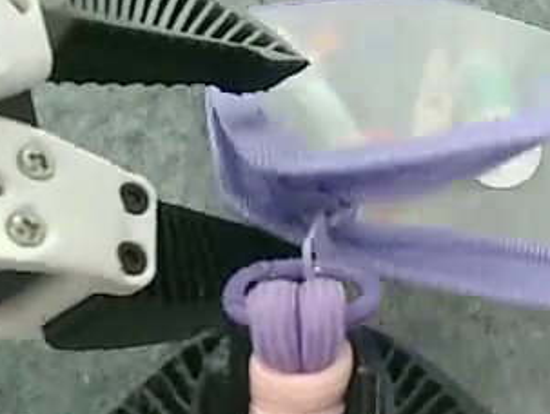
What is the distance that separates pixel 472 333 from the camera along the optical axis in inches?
11.89

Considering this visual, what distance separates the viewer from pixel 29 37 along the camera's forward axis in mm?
136

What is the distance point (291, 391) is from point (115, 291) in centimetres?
4.0

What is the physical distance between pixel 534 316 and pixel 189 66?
190 millimetres

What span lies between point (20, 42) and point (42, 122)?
0.192m

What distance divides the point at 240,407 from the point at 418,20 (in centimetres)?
25.7

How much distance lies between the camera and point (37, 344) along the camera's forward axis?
0.287m

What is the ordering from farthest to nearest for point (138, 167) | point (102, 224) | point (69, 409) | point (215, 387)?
point (138, 167)
point (69, 409)
point (102, 224)
point (215, 387)

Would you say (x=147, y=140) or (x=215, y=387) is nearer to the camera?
(x=215, y=387)

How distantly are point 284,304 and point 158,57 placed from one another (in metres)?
0.071

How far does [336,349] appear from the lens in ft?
0.405

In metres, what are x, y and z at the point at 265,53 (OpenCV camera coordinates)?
(-0.002, -0.034, 0.184)

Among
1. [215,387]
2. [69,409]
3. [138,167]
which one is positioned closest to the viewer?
[215,387]

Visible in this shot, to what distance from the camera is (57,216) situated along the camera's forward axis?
0.134m

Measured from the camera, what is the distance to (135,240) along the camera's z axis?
14.3 cm

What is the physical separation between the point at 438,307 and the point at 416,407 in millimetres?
198

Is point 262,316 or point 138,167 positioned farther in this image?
point 138,167

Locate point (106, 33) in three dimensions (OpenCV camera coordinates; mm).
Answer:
(-31, -33, 158)

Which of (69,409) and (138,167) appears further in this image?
(138,167)

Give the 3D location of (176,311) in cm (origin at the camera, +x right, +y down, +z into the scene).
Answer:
(-1.8, 2.0, 15.8)

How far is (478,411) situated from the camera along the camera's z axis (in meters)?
0.107

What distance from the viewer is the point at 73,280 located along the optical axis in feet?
0.450

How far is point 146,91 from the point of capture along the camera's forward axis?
0.329 m
